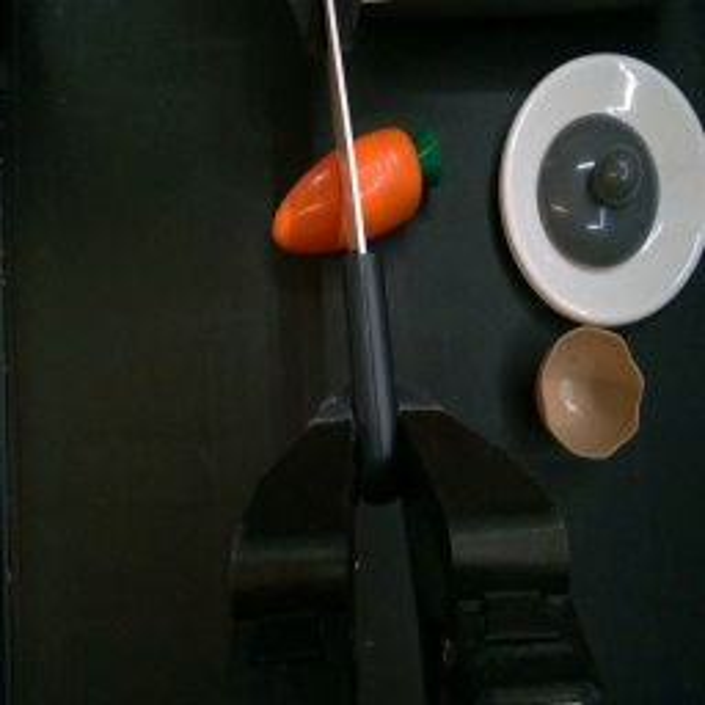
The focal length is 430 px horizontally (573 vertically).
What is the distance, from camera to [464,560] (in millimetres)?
72

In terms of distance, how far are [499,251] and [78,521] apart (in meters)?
0.235

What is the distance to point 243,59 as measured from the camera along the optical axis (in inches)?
9.23

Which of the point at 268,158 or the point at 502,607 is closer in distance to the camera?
the point at 502,607

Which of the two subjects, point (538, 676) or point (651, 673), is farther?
point (651, 673)

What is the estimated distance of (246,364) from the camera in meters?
0.218

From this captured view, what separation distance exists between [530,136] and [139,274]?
205 mm

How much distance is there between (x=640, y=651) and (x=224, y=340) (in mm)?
225

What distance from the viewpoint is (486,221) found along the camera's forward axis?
8.54 inches

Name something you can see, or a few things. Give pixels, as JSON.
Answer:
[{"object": "knife", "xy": [373, 345]}]

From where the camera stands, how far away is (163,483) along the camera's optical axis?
0.706 feet

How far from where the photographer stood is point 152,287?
0.225 meters

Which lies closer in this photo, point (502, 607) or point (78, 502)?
point (502, 607)

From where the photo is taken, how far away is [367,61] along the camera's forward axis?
9.02 inches

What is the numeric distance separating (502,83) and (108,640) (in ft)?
0.947

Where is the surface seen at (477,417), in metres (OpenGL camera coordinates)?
(0.061, -0.023, -0.209)

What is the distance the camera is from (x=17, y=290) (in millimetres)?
230

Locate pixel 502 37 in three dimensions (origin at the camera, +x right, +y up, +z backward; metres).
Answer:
(0.079, 0.125, -0.226)
